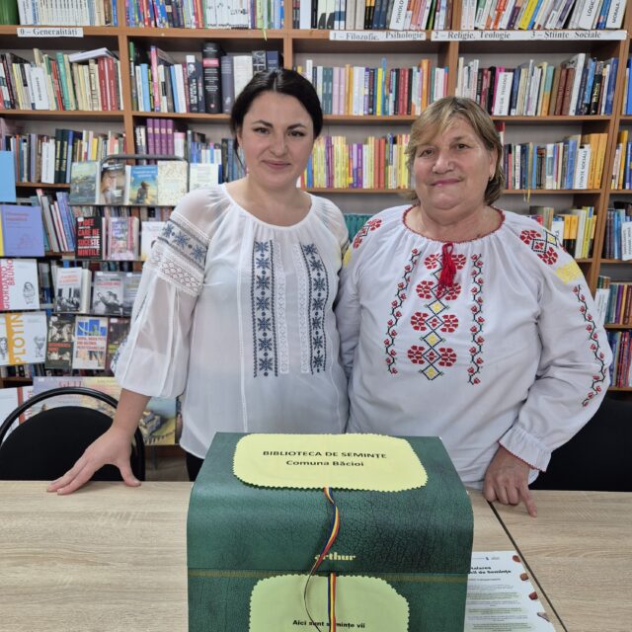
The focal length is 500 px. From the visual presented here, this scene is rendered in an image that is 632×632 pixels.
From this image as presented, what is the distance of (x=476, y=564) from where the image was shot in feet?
2.82

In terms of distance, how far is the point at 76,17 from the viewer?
9.44 ft

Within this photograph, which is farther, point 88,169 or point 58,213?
point 58,213

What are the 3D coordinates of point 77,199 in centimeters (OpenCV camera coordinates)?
(-124, -60, 258)

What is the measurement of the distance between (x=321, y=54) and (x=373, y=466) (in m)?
3.17

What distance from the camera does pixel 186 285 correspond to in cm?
126

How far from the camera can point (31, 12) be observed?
9.50ft

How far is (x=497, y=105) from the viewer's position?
298 cm

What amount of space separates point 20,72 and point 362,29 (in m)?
2.05

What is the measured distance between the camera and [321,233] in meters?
1.45

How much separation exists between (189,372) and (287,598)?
2.81ft

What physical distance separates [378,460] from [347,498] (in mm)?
110

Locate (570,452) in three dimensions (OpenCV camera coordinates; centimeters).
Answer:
(70, 38, 136)

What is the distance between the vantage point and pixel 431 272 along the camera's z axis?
4.21 ft

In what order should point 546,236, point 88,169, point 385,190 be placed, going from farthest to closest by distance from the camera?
point 385,190, point 88,169, point 546,236

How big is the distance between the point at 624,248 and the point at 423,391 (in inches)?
99.8

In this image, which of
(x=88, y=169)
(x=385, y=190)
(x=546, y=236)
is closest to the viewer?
(x=546, y=236)

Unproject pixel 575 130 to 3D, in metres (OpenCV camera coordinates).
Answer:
(1.69, -1.21, 3.24)

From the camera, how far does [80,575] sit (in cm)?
83

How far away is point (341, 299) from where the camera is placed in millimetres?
1460

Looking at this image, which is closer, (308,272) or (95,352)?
(308,272)

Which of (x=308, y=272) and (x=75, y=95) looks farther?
(x=75, y=95)

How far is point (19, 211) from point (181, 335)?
209cm
